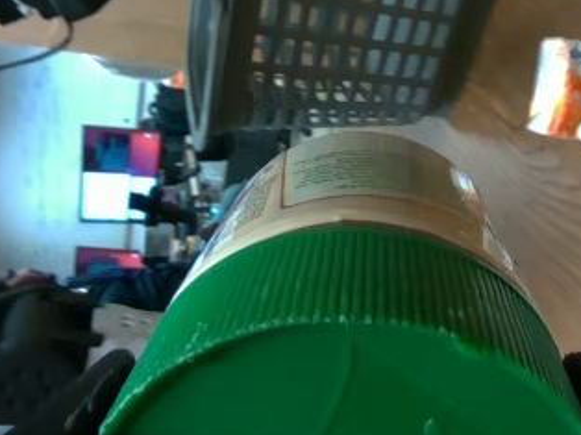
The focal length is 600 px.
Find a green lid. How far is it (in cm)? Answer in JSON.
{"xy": [348, 376], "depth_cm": 7.5}
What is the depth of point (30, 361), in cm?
40.9
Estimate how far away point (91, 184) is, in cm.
324.7
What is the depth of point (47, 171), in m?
3.358
